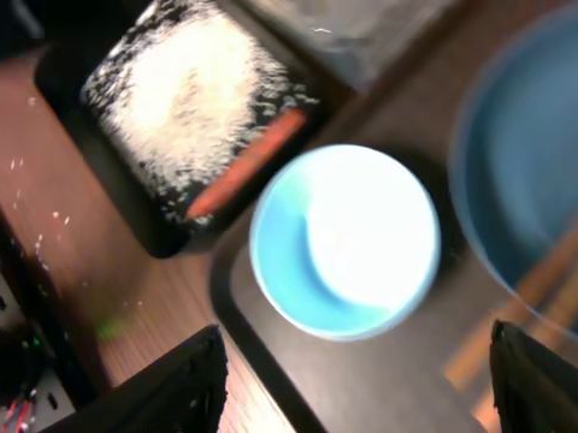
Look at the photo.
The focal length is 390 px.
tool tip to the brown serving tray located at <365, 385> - 192 millimetres
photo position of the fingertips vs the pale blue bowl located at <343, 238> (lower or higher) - lower
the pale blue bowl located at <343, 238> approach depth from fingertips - 185 millimetres
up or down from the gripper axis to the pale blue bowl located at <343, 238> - down
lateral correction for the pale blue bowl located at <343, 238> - 5 millimetres to the left
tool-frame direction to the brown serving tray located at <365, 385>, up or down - down
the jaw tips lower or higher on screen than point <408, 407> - higher
